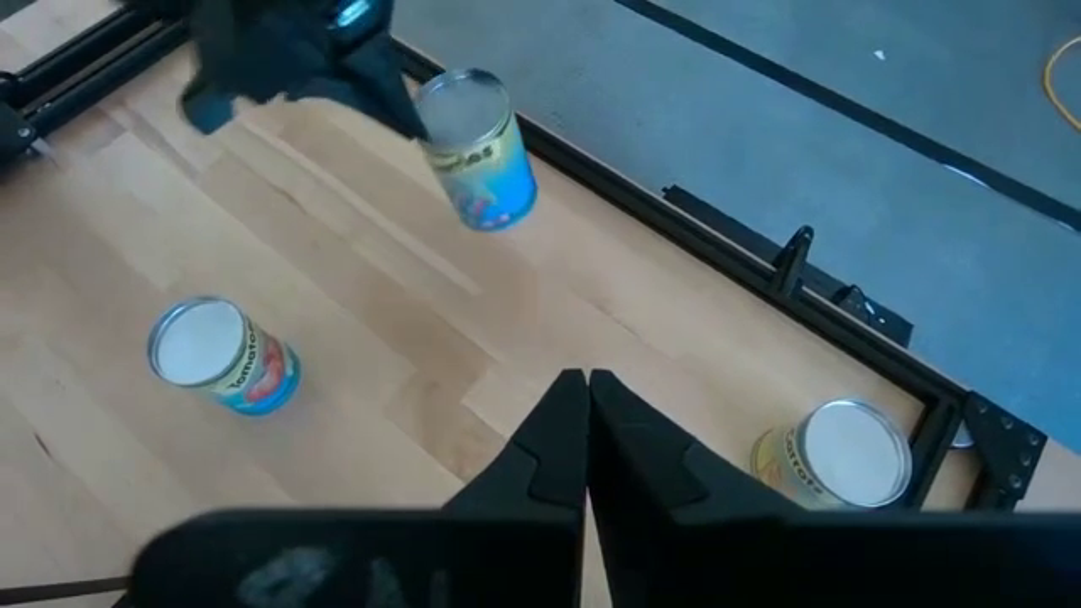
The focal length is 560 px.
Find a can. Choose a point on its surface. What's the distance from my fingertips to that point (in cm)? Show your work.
Where the fingertips would meet: at (593, 396), depth ≈ 10.9 cm
Can: at (475, 151), depth ≈ 34.9 cm
Forward = object depth - fingertip depth = 34.9 - 10.9 = 24.0 cm
Right of the fingertips ≈ -5.1 cm
Down from the fingertips ≈ -11.4 cm
Total distance = sqrt(forward^2 + right^2 + down^2) = sqrt(24.0^2 + (-5.1)^2 + (-11.4)^2) = 27.1 cm
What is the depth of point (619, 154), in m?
1.573
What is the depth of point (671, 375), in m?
0.477
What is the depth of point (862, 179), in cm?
154.7
